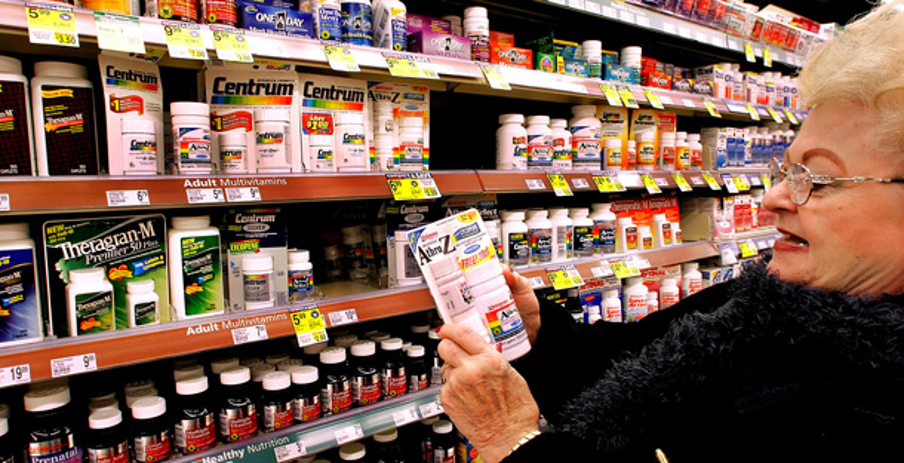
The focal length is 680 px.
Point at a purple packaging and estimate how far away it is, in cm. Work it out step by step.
Pixel: (439, 45)
Opposite edges: (408, 40), (470, 49)
Apparent size = sqrt((470 - 408)^2 + (49 - 40)^2) = 63 px
Real size ≈ 9.7 cm
Distance = focal length * real size / apparent size = 680 * 9.7 / 63 = 104.7 cm
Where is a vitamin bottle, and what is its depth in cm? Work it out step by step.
Pixel: (193, 416)
Opposite edges: (193, 377), (194, 451)
Apparent size = sqrt((194 - 193)^2 + (451 - 377)^2) = 74 px
Real size ≈ 9.3 cm
Distance = focal length * real size / apparent size = 680 * 9.3 / 74 = 85.5 cm
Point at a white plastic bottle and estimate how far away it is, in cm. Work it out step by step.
Pixel: (64, 119)
Opposite edges: (57, 61), (70, 174)
Apparent size = sqrt((70 - 57)^2 + (174 - 61)^2) = 114 px
Real size ≈ 13.0 cm
Distance = focal length * real size / apparent size = 680 * 13.0 / 114 = 77.5 cm
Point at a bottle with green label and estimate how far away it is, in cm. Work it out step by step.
Pixel: (194, 267)
Opposite edges: (191, 217), (197, 316)
Apparent size = sqrt((197 - 191)^2 + (316 - 217)^2) = 99 px
Real size ≈ 12.8 cm
Distance = focal length * real size / apparent size = 680 * 12.8 / 99 = 87.9 cm
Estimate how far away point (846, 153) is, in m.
0.57
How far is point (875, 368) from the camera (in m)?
0.50
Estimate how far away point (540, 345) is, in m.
0.82
